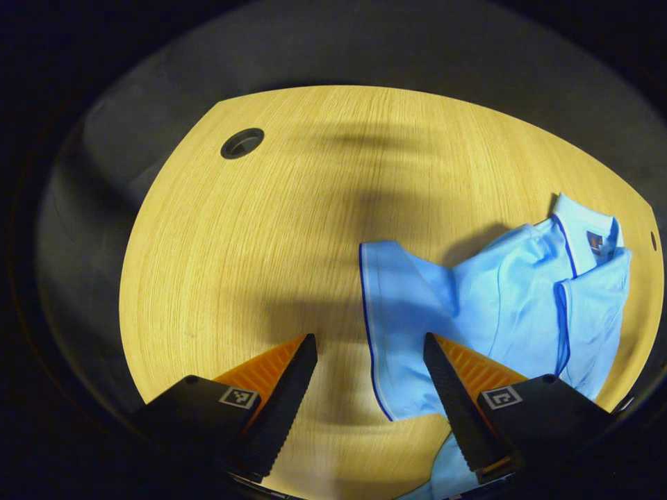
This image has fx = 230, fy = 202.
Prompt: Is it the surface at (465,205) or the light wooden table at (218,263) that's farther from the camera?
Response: The light wooden table at (218,263)

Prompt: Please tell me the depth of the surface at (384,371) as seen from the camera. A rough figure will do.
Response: Around 14cm

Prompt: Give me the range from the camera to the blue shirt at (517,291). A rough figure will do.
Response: Around 14cm

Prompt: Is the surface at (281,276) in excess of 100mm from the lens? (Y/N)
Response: Y

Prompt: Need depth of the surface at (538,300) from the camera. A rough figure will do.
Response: Around 13cm

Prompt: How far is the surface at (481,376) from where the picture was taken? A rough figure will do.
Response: Around 7cm

